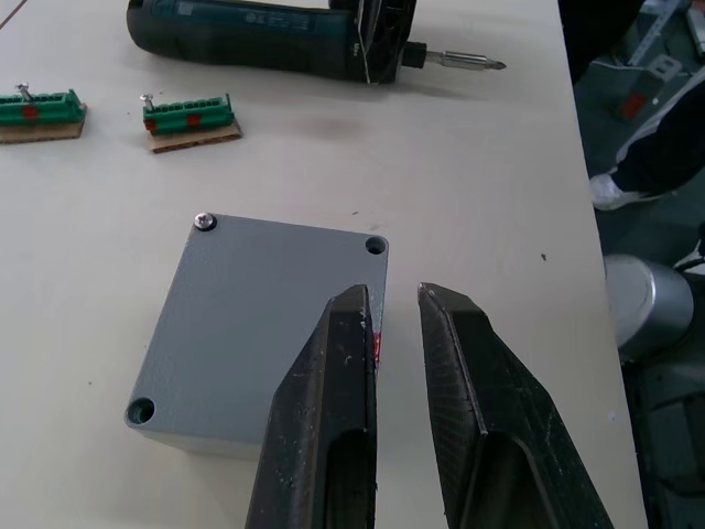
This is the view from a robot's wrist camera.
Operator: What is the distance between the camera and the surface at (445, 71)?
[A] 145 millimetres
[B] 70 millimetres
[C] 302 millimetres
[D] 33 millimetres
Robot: [C]
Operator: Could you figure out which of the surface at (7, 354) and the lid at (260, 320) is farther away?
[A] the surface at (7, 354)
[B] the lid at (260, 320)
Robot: [A]
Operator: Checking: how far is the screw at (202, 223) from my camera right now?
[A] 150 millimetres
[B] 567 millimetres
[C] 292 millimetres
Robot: [A]
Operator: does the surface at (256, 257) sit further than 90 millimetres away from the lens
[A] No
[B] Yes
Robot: [B]
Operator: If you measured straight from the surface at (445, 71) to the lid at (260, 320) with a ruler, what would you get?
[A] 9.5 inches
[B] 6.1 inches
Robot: [A]
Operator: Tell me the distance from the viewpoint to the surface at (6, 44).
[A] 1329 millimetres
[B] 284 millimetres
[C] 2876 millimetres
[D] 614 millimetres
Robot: [B]
